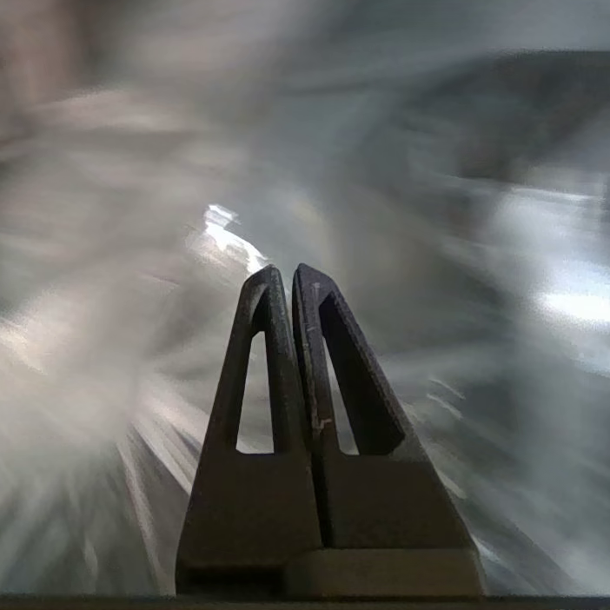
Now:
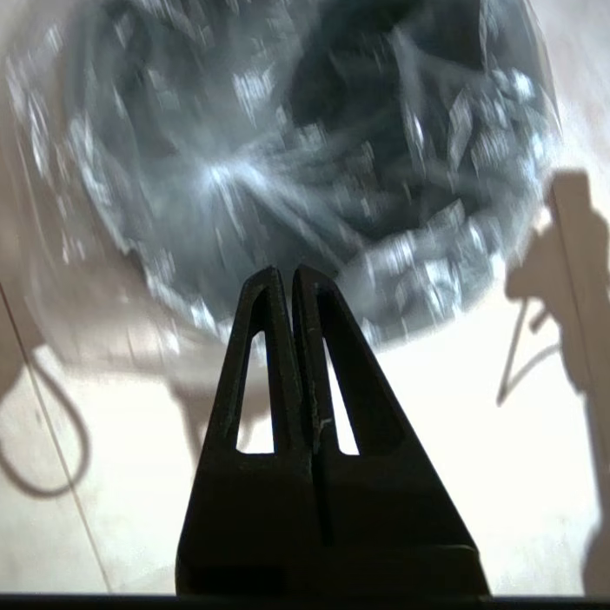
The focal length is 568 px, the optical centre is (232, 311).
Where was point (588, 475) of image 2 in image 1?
out of view
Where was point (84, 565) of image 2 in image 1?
out of view
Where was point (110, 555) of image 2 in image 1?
out of view
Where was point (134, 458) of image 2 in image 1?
out of view
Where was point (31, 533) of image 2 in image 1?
out of view
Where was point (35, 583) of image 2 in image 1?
out of view
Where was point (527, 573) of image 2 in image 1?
out of view
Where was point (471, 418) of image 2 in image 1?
out of view
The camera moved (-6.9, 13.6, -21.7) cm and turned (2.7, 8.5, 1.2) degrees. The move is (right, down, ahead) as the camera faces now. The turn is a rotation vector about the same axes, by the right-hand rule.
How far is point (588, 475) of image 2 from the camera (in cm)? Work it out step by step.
Same point in image 1: out of view, so can't triangulate
Estimated depth ≈ 71.8 cm
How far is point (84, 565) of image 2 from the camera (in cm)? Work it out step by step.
Same point in image 1: out of view, so can't triangulate
Estimated depth ≈ 55.5 cm
